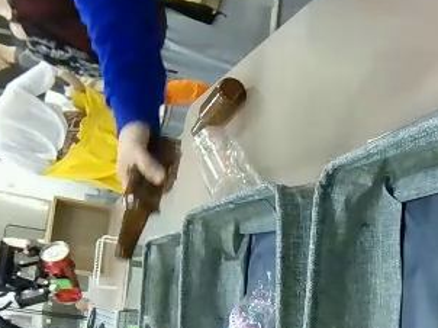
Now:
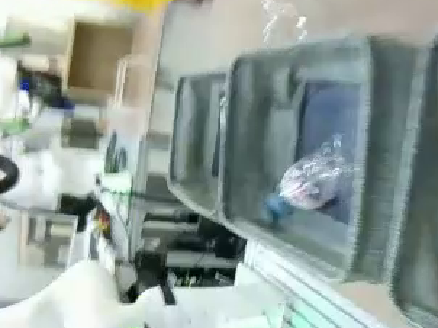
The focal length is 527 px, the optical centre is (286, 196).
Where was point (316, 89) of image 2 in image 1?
[257, 239]
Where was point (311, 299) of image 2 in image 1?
out of view
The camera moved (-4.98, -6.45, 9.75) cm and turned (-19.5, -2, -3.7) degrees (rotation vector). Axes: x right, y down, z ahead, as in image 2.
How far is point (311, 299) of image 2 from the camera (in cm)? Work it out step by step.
Same point in image 1: out of view, so can't triangulate
Depth ~ 90.0 cm
